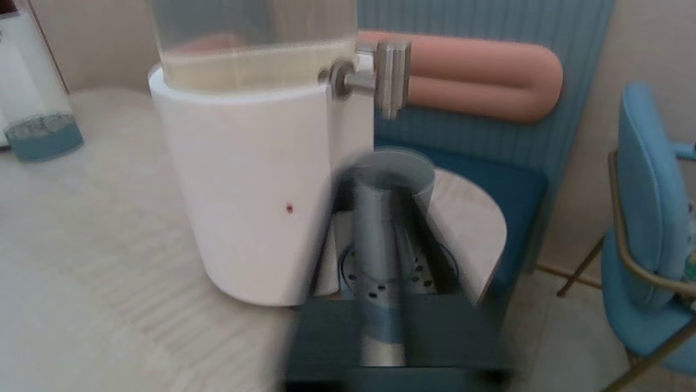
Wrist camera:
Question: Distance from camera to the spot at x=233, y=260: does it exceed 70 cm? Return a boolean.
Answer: false

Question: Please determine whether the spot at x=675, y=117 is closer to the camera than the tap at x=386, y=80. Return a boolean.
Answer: false

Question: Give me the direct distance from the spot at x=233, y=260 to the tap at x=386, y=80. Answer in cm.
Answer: 23.0 cm

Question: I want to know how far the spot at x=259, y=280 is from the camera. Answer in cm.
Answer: 41.3 cm

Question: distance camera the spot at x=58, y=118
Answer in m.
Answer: 0.821 m

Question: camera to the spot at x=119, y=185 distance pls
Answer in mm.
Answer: 705 mm

